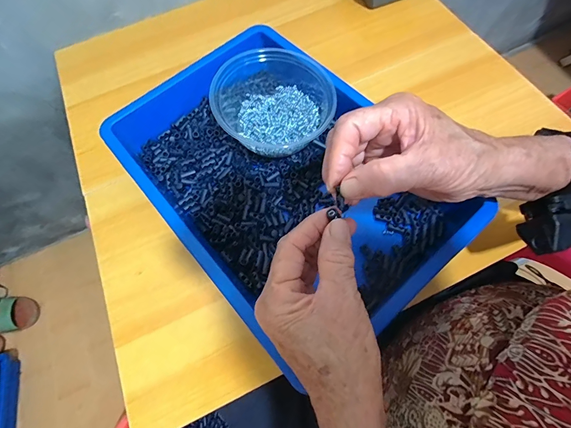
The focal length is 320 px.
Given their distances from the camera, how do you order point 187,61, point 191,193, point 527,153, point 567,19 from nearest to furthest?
point 527,153, point 191,193, point 187,61, point 567,19

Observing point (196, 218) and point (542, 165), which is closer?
point (542, 165)

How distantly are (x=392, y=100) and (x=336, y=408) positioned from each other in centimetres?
19.2

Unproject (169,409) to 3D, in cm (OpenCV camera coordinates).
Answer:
(-10.8, 18.4, 31.2)

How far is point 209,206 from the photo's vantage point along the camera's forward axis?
14.53 inches

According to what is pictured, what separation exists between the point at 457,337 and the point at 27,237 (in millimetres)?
1037

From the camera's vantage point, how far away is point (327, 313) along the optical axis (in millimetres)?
185

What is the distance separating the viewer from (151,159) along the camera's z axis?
0.405 meters

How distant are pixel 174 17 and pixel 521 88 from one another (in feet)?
1.747

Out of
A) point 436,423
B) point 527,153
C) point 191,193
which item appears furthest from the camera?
point 191,193

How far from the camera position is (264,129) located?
0.394 m

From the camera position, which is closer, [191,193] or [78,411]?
[191,193]

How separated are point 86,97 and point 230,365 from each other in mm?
436

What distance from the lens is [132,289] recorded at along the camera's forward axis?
1.210 feet

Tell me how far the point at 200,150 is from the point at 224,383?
0.856ft

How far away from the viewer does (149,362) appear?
0.337 m

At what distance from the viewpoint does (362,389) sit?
0.173 m

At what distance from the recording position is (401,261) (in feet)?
1.092

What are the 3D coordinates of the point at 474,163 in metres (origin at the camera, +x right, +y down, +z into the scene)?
(0.122, -0.033, 0.201)

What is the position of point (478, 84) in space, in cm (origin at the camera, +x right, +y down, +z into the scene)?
(26.8, -18.0, 43.0)

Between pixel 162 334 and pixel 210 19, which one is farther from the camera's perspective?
pixel 210 19

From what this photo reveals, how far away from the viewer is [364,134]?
0.706 feet

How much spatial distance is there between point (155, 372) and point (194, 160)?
234 millimetres
